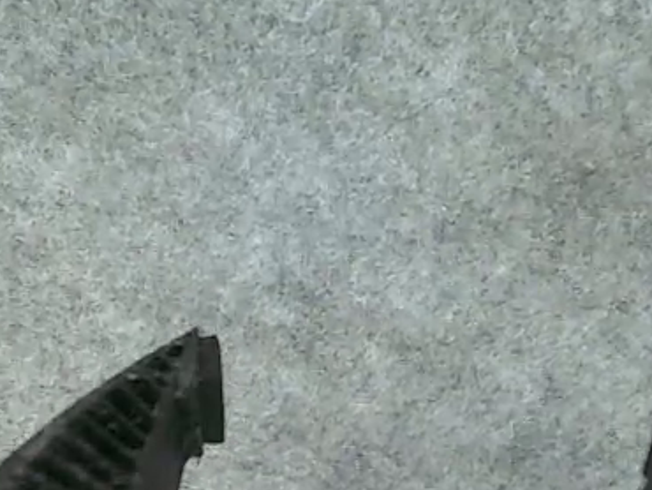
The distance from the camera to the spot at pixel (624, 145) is 0.204 meters.
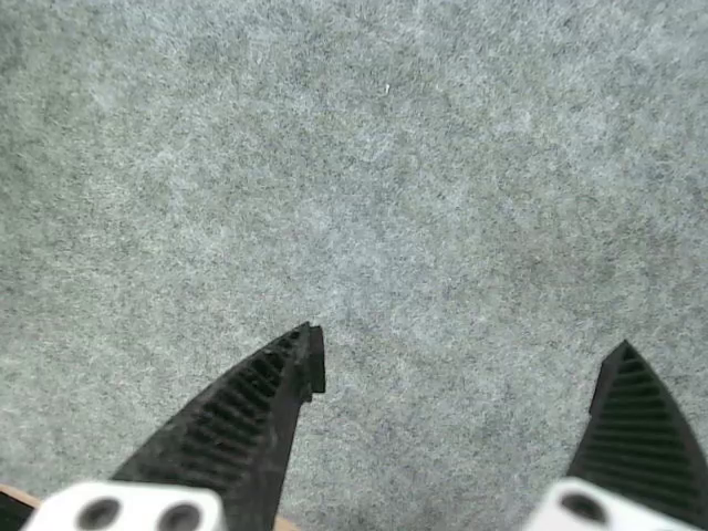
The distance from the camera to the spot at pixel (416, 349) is 0.223 meters.
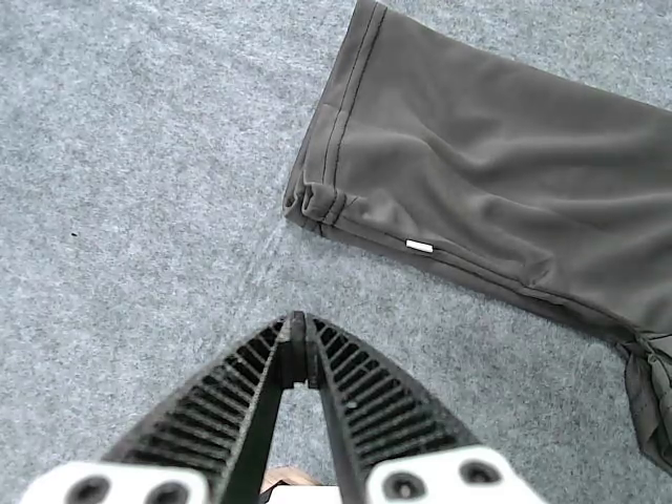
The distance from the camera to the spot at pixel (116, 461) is 0.078 meters.
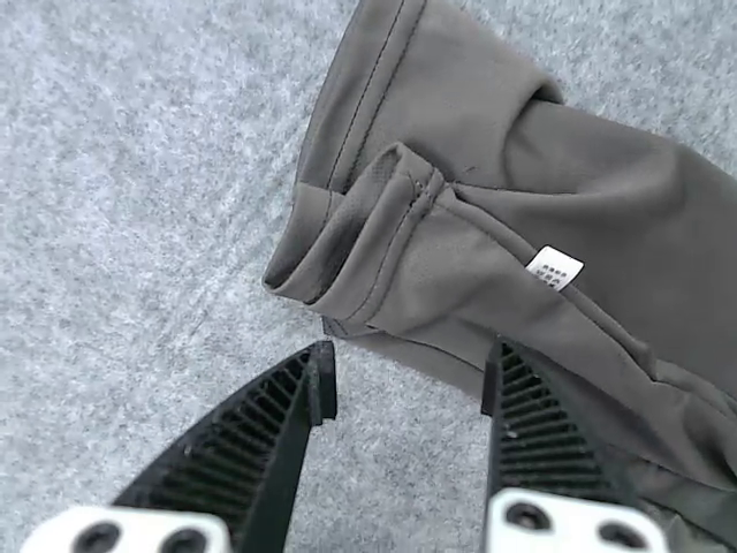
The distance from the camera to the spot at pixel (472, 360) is 0.196 meters.
